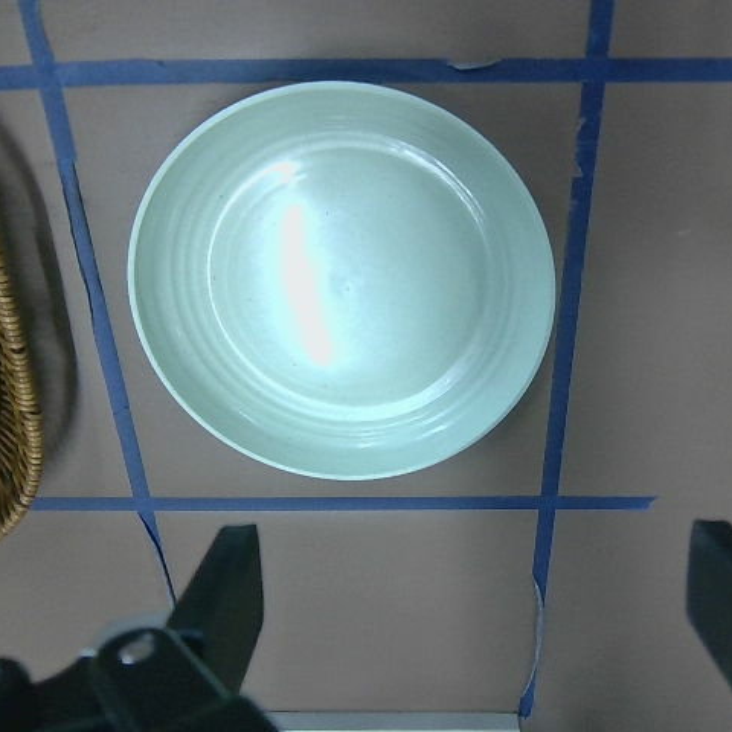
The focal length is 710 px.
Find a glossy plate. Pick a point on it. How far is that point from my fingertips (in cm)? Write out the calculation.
Where the fingertips would meet: pixel (473, 537), depth ≈ 15.9 cm
Glossy plate: pixel (343, 275), depth ≈ 34.2 cm
Forward = object depth - fingertip depth = 34.2 - 15.9 = 18.3 cm
Right of the fingertips ≈ -4.9 cm
Down from the fingertips ≈ -8.2 cm
Distance = √(forward² + right² + down²) = √(18.3² + (-4.9)² + (-8.2)²) = 20.6 cm
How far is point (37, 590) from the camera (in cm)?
44.9
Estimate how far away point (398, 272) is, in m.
0.342
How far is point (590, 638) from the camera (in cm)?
46.9
